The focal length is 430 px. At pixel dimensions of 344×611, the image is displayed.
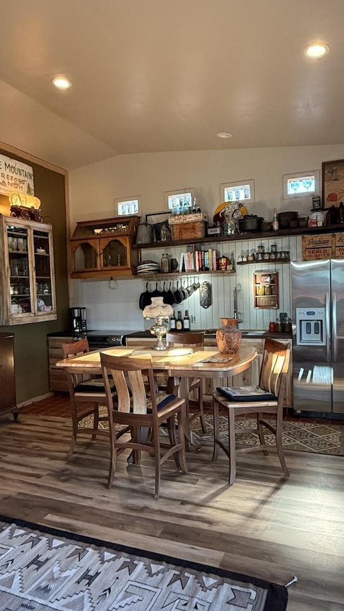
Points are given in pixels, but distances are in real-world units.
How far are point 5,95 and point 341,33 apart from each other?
2.97m

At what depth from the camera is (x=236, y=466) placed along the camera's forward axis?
10.6 feet

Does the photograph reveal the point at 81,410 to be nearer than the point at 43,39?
No

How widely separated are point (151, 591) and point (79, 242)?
4.68 meters

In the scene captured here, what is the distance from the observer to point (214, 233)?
5.19 m

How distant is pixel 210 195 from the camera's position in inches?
216

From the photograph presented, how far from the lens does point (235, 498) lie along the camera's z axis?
2743mm

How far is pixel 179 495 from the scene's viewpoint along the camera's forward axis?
2.79 m

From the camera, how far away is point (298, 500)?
8.87 ft

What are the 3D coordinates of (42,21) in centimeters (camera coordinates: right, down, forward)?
(-85, -187, 282)

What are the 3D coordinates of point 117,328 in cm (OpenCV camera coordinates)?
(-77, 33, 601)

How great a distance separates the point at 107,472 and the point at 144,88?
10.3 feet

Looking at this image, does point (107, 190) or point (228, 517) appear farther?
point (107, 190)

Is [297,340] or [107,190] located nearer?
[297,340]

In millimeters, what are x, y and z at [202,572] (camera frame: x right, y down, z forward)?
(145, 1256, 1989)

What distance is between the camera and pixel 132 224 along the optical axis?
563 cm

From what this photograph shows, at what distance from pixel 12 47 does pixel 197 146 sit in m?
2.58

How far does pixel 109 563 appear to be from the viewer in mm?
2072

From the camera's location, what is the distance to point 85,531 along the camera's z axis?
2367 millimetres

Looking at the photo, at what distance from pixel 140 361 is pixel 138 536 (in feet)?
3.25

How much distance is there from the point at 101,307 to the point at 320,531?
171 inches

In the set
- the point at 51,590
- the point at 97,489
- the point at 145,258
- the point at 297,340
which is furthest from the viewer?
the point at 145,258

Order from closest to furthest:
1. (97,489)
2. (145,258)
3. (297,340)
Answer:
(97,489) < (297,340) < (145,258)
